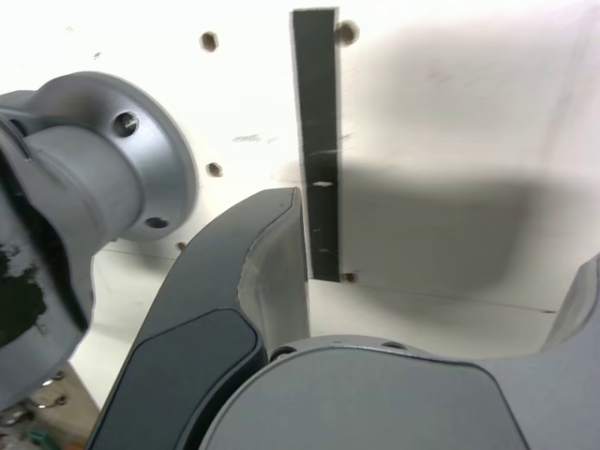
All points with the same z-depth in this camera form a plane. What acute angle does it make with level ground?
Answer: about 37 deg
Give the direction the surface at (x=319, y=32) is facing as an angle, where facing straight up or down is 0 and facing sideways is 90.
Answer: about 1 deg
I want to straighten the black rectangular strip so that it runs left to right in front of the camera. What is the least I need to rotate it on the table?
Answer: about 86 deg
